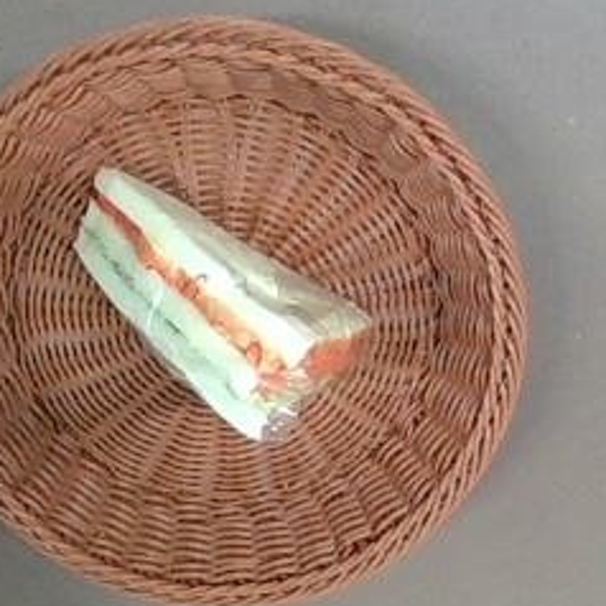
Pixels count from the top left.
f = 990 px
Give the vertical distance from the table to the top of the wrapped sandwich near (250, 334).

~4.5 in

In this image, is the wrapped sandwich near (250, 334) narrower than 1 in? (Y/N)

N

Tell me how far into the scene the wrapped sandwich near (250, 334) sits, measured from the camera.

~16.5 in

